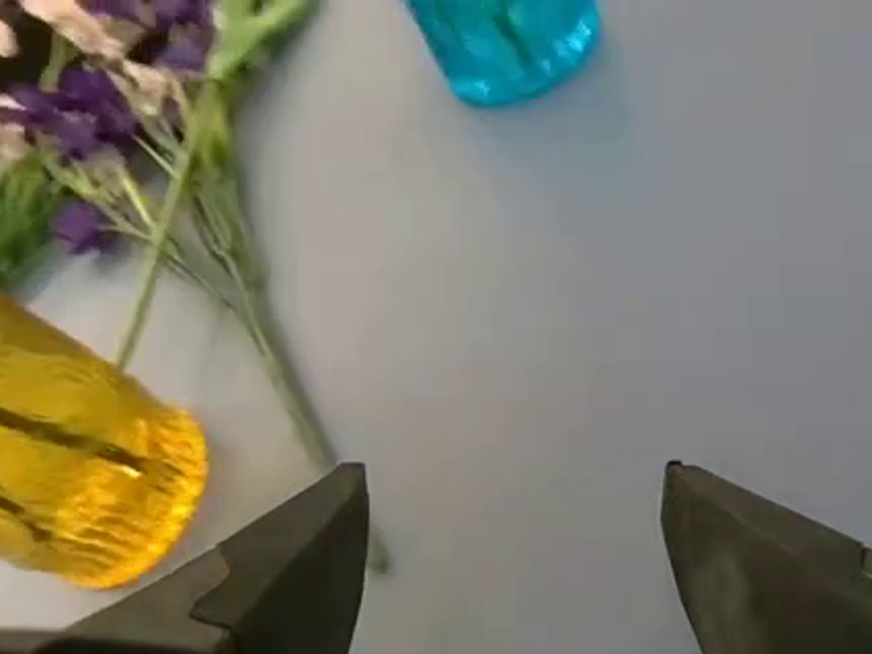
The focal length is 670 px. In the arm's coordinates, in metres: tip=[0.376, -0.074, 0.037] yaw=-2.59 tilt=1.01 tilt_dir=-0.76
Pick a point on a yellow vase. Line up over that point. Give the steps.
Yellow vase: at (1, 452)
Going straight down, the gripper lands at: (583, 575)
Gap right in the picture ≈ -0.126 m
Gap up in the picture ≈ 0.027 m
Picture right, in the arm's axes = (cos(yaw), sin(yaw)) = (cos(-2.59), sin(-2.59)) = (-0.852, -0.524)
Picture up, in the arm's axes = (-sin(yaw), cos(yaw)) = (0.524, -0.852)
Move = gap right * picture right + gap up * picture up = -0.126 * (-0.852, -0.524) + 0.027 * (0.524, -0.852) = (0.121, 0.043) m
Goal = tip + move = (0.376, -0.074) + (0.121, 0.043) = (0.497, -0.031) m
Length of the move = sqrt(0.121^2 + 0.043^2) = 0.128 m
Lined up already (within 0.02 m)? 0.128 >= 0.02, so no
